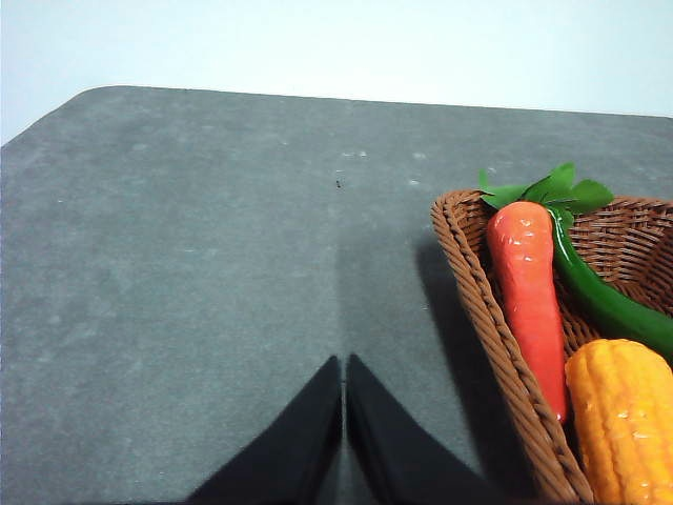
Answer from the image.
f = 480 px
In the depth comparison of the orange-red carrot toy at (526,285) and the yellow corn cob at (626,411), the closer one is the yellow corn cob.
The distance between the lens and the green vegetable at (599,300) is 29.5 centimeters.
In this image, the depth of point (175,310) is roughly 30.9 centimeters.
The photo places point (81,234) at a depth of 37.4 centimeters.
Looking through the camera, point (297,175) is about 49.3 centimeters away.
